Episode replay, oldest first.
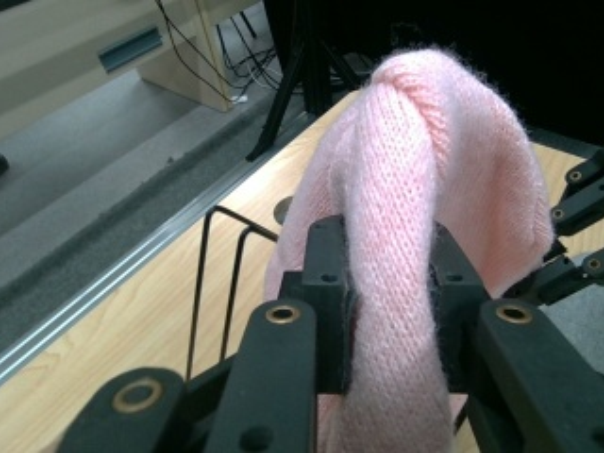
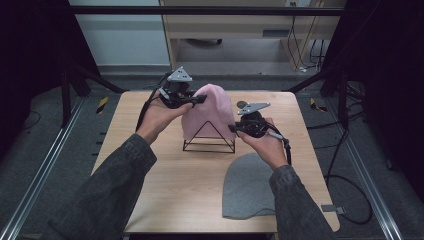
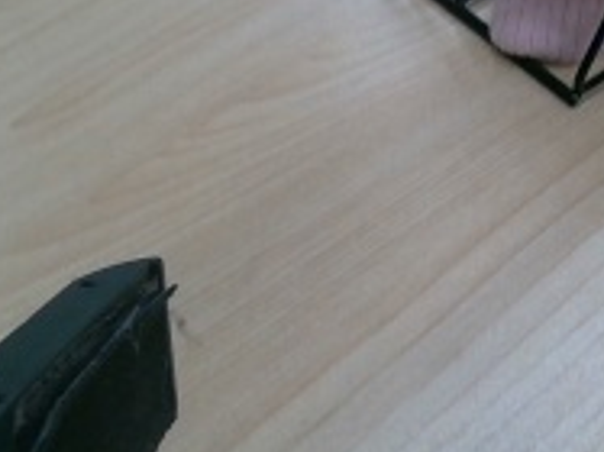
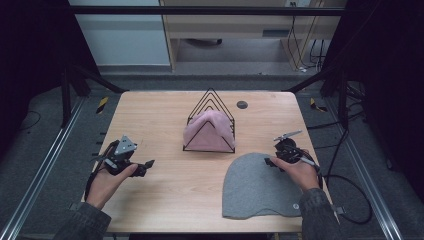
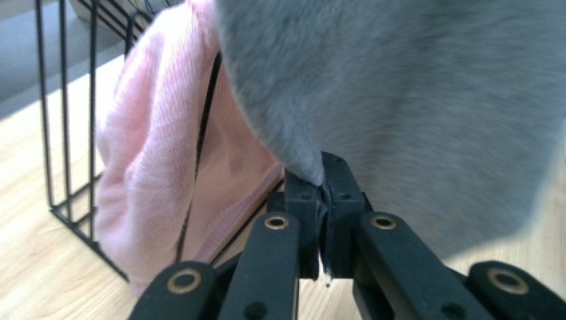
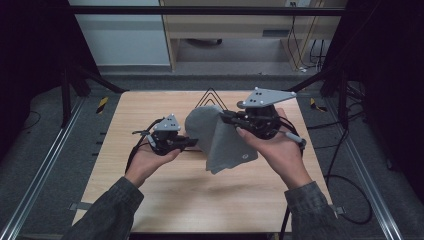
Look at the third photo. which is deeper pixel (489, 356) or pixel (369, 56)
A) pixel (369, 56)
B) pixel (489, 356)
A

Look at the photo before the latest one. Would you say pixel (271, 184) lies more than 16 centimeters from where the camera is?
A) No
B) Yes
B

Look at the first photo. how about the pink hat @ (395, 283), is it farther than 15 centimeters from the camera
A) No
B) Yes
A

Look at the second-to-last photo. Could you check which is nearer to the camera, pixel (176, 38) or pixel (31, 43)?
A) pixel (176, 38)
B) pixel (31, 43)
A

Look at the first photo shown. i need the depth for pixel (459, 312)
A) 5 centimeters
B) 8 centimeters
B

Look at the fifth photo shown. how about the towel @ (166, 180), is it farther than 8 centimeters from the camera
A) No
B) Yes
B

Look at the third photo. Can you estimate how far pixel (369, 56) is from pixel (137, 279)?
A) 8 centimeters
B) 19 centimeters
B

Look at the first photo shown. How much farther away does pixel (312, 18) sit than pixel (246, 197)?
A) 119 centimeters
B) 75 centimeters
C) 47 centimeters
B

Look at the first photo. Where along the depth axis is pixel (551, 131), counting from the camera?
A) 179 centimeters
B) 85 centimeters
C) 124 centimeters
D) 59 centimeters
C

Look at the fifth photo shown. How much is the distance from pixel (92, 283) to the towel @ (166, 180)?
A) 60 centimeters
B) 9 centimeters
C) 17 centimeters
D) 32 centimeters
C

